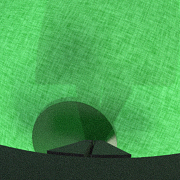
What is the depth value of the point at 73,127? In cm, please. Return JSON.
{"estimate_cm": 15.0}
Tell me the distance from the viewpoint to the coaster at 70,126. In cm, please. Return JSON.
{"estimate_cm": 15.0}
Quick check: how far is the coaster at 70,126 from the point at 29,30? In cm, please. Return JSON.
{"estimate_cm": 12.6}
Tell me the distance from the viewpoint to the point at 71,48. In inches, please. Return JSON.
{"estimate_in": 6.0}
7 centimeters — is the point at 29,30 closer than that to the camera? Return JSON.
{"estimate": false}
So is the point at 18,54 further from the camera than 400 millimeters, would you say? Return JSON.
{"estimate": false}
